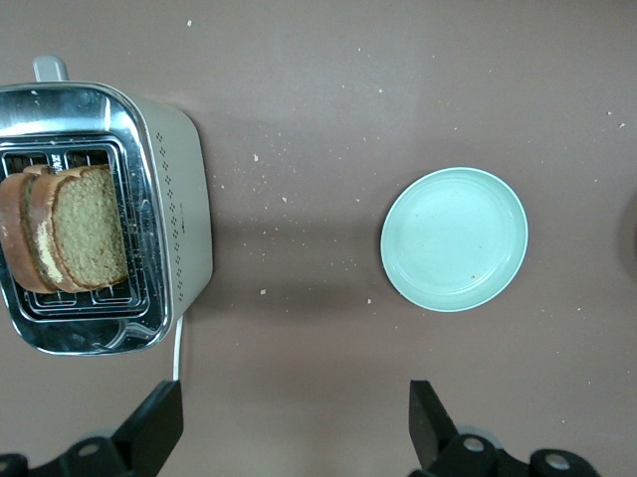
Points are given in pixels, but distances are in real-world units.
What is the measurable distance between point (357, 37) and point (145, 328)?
413 millimetres

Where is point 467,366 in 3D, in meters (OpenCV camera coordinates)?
(0.222, 0.188, 0.586)

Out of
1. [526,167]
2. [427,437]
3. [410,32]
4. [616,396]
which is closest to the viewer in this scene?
[427,437]

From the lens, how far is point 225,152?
0.50m

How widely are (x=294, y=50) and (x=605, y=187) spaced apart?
0.46 metres

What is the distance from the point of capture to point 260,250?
0.53 meters

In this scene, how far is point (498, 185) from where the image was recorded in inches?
19.87

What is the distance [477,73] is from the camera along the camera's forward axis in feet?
1.60

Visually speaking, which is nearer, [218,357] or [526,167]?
[526,167]

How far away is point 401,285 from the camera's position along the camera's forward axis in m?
0.53

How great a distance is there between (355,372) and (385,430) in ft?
0.39

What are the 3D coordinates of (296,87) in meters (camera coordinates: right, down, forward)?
(-0.032, -0.196, 0.487)

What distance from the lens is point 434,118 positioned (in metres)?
0.50

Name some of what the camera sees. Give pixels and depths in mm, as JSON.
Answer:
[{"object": "pale green plate", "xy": [454, 239], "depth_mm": 534}, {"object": "toaster", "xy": [180, 198], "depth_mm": 395}]

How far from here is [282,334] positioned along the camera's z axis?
56.4 cm

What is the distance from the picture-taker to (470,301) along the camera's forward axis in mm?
546

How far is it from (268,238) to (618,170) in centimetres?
48.8

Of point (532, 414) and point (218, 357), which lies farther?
point (532, 414)
